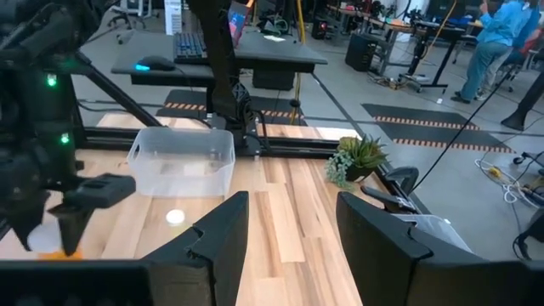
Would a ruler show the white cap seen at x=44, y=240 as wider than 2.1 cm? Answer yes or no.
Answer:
Yes.
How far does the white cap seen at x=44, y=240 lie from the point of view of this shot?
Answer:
Around 30.4 cm.
